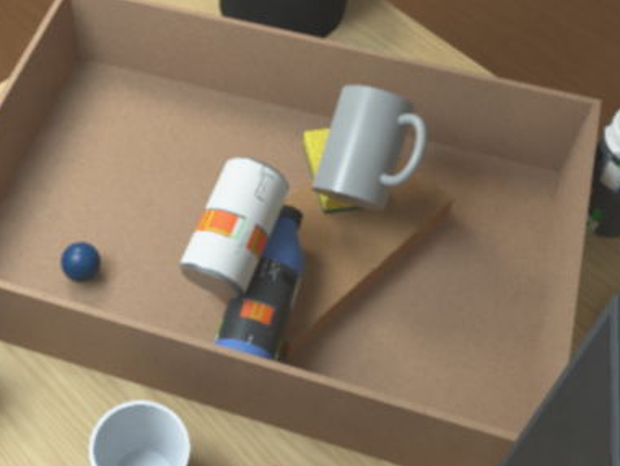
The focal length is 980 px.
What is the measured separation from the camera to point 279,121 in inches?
45.99

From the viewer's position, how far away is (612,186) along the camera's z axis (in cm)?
104.8

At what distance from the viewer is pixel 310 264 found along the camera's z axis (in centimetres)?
102.1

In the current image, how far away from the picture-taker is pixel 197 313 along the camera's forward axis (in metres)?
1.014

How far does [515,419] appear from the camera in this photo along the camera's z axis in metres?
0.985

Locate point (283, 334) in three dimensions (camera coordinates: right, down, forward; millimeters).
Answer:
(-26, 100, 973)

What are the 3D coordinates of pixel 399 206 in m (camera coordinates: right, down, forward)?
(0.094, -0.029, 1.073)

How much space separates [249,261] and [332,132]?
0.170 m

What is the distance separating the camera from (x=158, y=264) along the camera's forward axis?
3.420 feet

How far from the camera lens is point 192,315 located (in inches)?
39.86

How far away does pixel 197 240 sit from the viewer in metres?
0.908

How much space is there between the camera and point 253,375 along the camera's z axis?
0.880 m

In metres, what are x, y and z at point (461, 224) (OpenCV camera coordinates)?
(0.162, -0.010, 1.108)
